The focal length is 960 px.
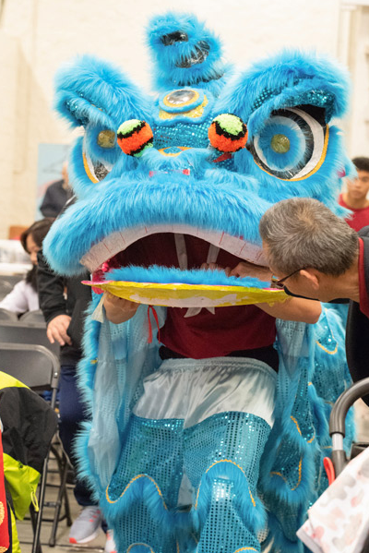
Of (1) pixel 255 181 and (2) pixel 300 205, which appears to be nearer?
(2) pixel 300 205

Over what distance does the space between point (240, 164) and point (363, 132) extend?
8.51m

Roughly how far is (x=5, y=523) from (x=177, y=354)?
892 mm

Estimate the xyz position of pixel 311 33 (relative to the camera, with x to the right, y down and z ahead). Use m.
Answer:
(1.74, -3.32, 13.13)

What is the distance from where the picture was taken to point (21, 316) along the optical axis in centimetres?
601

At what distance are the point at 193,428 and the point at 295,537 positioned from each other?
23.9 inches

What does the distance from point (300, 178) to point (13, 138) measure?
1095 cm

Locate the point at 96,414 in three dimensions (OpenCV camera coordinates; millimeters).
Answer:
(-286, 446, 3108)

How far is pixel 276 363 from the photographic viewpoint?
10.1 ft

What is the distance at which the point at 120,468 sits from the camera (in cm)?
310

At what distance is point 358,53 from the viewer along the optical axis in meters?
11.3

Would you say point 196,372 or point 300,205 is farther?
point 196,372

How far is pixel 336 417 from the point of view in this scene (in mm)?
1844

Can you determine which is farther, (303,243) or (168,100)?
(168,100)

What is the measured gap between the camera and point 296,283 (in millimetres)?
2133

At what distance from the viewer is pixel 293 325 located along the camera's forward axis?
2.99 metres

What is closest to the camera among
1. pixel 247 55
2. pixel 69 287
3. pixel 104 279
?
pixel 104 279

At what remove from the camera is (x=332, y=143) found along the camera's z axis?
2.99 m

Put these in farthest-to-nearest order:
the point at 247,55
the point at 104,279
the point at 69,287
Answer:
the point at 247,55 > the point at 69,287 > the point at 104,279

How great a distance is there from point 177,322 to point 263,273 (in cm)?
43

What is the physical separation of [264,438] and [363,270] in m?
0.94

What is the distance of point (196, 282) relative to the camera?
2.65 m

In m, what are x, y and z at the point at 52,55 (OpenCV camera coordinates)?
(-1.85, -3.09, 13.39)
